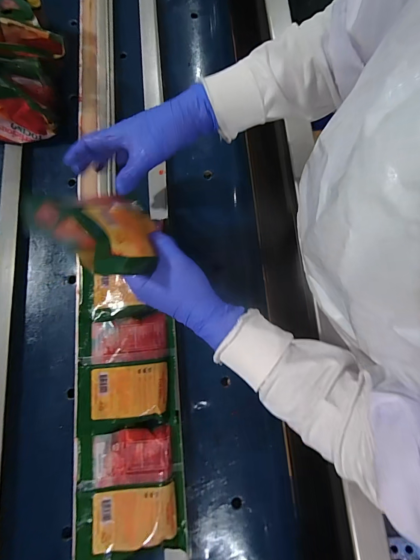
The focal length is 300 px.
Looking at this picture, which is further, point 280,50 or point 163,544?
point 163,544

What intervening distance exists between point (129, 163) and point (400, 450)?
13.27 inches

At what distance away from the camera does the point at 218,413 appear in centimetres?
44.3

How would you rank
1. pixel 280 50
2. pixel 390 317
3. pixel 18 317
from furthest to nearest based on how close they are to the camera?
pixel 18 317 → pixel 280 50 → pixel 390 317

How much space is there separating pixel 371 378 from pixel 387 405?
36mm

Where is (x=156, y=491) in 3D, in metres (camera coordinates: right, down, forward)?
(-0.068, 0.255, 0.413)

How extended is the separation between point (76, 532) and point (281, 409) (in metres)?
0.317

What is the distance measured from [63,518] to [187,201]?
1.534 ft

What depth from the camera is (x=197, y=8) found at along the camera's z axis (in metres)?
0.502

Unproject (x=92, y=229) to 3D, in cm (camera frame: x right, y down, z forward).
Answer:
(-10.1, -4.6, 25.1)

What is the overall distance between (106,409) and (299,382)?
10.46 inches

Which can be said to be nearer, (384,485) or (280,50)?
(384,485)

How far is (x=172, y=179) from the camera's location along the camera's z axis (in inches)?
18.52

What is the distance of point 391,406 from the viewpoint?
250 millimetres

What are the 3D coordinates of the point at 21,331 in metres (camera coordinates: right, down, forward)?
(-0.281, 0.071, 0.457)

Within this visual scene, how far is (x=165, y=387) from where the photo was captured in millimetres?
425

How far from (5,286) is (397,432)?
0.516 meters

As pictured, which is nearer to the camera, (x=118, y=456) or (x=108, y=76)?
(x=118, y=456)

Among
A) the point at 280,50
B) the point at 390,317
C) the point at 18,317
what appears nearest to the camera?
the point at 390,317

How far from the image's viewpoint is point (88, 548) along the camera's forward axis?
407 mm

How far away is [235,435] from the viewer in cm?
44.7

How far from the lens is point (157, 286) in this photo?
0.989 feet

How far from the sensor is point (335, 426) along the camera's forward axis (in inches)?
10.36
